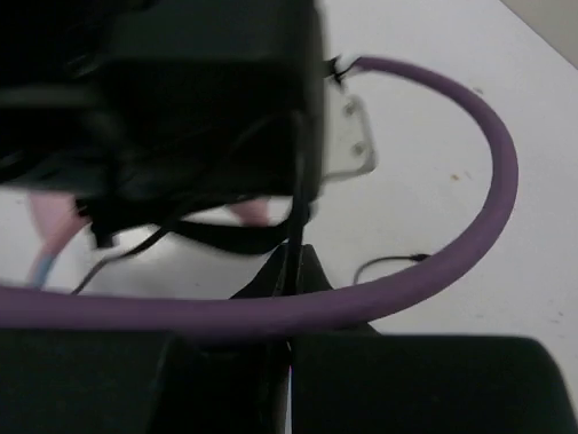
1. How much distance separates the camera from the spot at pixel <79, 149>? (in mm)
127 millimetres
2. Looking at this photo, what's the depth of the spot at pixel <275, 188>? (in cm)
13.8 centimetres
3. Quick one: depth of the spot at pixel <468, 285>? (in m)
0.439 metres
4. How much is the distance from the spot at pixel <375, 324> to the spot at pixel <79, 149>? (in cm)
34.0 centimetres
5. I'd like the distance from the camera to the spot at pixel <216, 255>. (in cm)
41.6 centimetres
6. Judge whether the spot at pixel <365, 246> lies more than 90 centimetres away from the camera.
No
